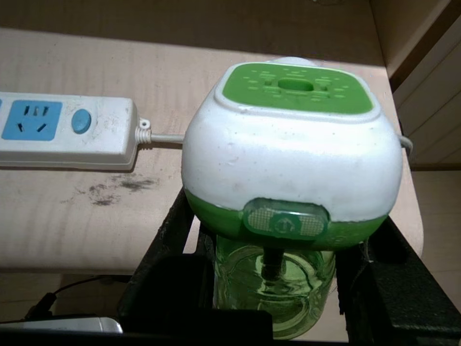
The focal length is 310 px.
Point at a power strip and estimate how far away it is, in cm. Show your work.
Location: (36, 127)
Edge pixels: (44, 166), (46, 94)
Apparent span = √((46 − 44)² + (166 − 94)²) = 72 px
Real span ≈ 5.5 cm
Depth = focal length × real span ÷ apparent span = 310 × 5.5 ÷ 72 = 23.7 cm
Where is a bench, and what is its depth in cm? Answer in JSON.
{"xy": [12, 226], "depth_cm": 21.9}
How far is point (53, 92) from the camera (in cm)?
27.5
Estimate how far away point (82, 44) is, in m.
0.305
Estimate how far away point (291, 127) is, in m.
0.075
